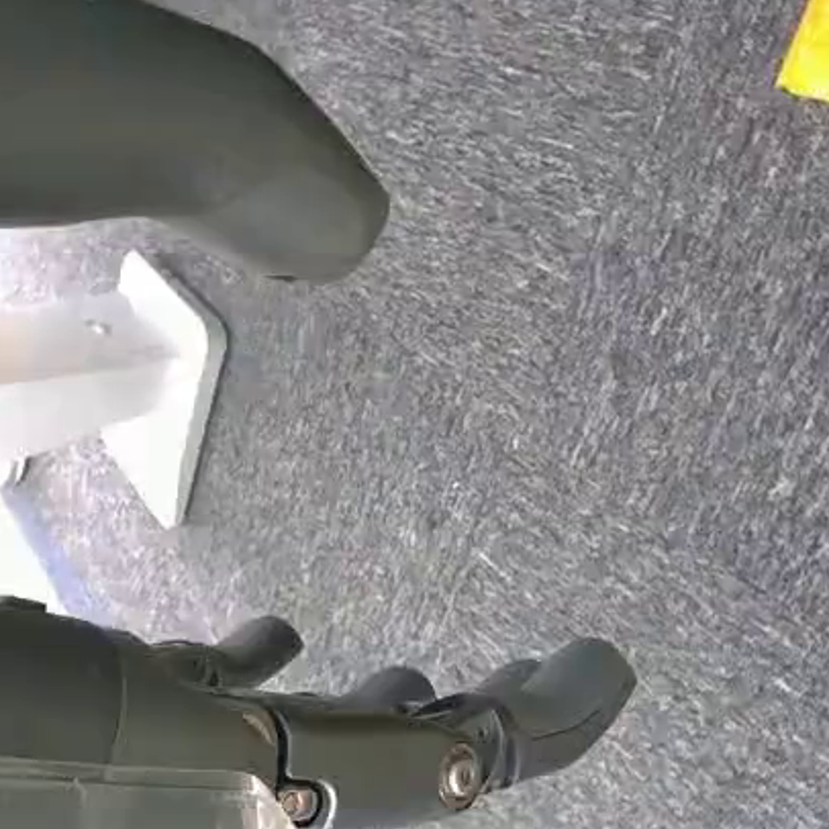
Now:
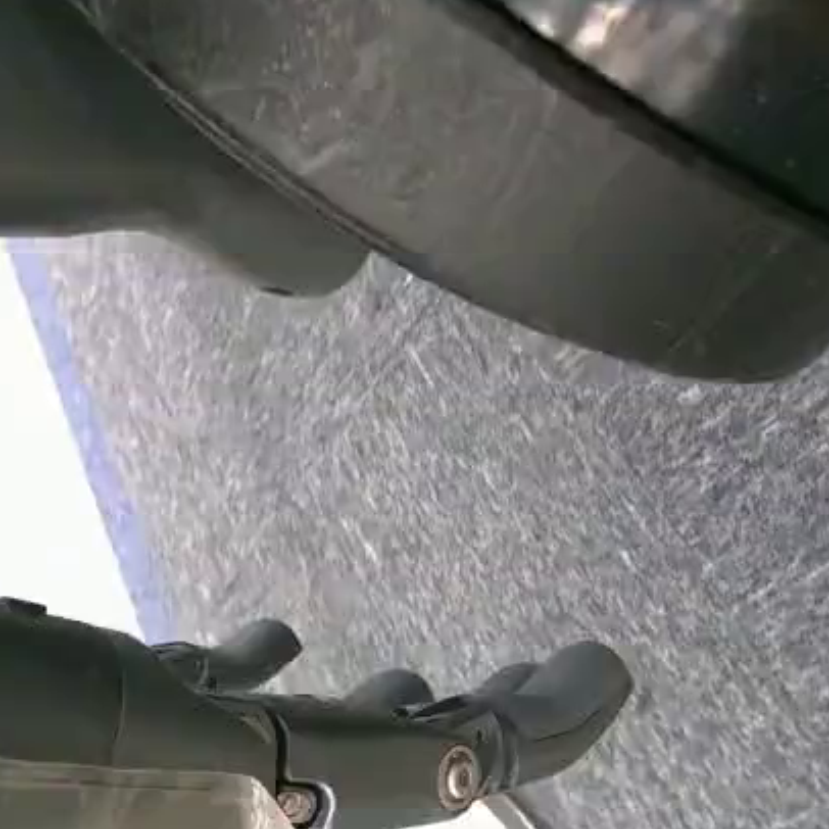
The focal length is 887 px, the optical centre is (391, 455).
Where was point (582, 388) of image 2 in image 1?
[667, 523]
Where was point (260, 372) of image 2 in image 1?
[334, 630]
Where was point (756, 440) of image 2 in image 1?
out of view
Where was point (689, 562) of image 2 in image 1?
out of view
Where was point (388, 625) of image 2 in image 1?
out of view
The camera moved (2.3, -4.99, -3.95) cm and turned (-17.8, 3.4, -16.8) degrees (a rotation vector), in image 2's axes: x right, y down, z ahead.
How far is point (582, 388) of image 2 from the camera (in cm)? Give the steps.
In image 1: (667, 523)
Lens distortion: small
Without the rotation = (667, 523) rotated by (17.8, -3.4, 16.8) degrees = (622, 319)
Parallax in y = 319 - 388 = -69 px
Pixels from centre = 319 - 455 = -136 px
Depth = (focal length * move down - pixels from centre * move ahead) / parallax = (887 * (-4.99) - (-136) * (-3.95)) / (-69) = (-4426.13 - 537.2) / (-69) = -4963.33 / (-69) = 71.9 cm
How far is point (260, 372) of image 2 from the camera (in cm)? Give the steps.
In image 1: (334, 630)
Lens distortion: small
Without the rotation = (334, 630) rotated by (17.8, -3.4, 16.8) degrees = (274, 324)
Parallax in y = 324 - 372 = -48 px
Pixels from centre = 324 - 455 = -131 px
Depth = (focal length * move down - pixels from centre * move ahead) / parallax = (887 * (-4.99) - (-131) * (-3.95)) / (-48) = (-4426.13 - 517.45) / (-48) = -4943.58 / (-48) = 103.0 cm
